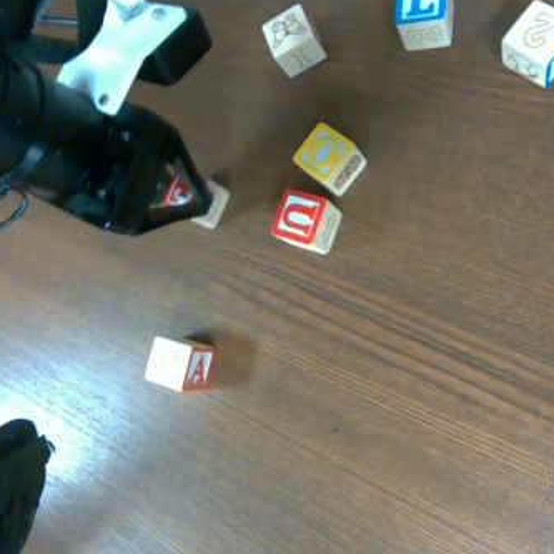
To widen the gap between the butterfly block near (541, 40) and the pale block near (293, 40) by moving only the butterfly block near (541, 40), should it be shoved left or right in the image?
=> Right.
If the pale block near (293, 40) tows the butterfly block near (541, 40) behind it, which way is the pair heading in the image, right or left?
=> Left.
